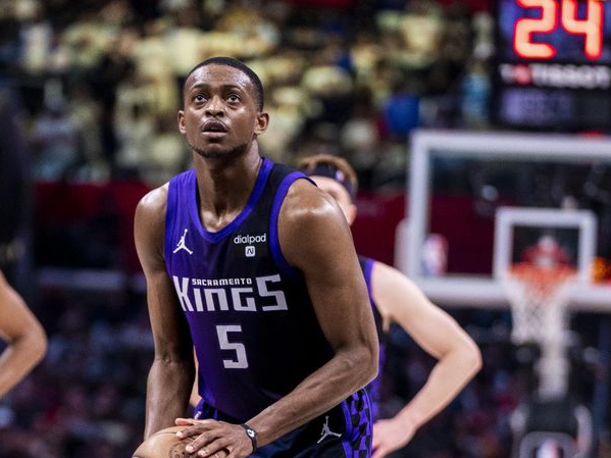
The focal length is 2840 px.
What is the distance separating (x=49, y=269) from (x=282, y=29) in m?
6.32

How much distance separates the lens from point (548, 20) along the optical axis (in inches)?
863

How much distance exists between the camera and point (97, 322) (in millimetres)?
36284

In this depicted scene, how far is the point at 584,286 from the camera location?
2636 centimetres

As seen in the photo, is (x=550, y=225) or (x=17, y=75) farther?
(x=17, y=75)

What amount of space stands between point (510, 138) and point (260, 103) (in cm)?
1786

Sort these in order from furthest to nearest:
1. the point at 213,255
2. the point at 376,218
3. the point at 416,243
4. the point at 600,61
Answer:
the point at 376,218
the point at 416,243
the point at 600,61
the point at 213,255

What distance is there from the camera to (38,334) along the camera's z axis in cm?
1278

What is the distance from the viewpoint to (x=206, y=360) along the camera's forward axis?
8.90 meters

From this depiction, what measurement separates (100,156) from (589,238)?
1083 centimetres

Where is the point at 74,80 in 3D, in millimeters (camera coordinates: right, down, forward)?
(-3040, -1964, 37433)

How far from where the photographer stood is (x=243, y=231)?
8.57m

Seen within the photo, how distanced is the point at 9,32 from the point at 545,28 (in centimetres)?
1820

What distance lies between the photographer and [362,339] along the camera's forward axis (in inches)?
337

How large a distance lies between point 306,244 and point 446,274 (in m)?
21.8

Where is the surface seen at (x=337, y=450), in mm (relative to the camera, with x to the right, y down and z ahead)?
(98, 688, 8815)

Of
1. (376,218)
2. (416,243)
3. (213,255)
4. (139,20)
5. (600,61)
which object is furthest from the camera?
(139,20)

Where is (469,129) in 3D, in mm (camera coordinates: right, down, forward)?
(1882, -1145, 32502)

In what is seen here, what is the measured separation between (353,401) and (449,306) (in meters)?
25.4

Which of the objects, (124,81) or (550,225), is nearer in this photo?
(550,225)

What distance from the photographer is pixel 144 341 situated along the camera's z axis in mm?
35843

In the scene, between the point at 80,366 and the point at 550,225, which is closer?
the point at 550,225

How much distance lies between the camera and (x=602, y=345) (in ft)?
121
